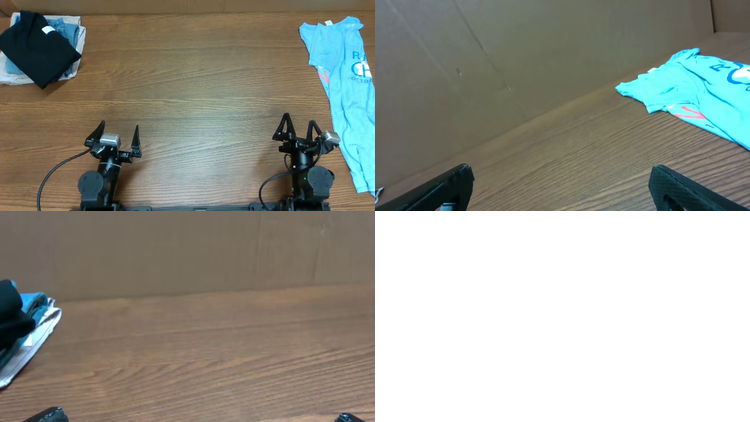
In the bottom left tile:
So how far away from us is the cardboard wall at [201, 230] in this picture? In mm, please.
about 565 millimeters
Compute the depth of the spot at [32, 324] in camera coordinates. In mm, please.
about 371 millimeters
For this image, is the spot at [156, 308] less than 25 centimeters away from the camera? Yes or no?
no
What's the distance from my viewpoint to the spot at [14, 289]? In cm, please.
about 34.5 centimeters
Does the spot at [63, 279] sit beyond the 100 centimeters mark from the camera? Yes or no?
no
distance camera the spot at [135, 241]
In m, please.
about 0.564 meters
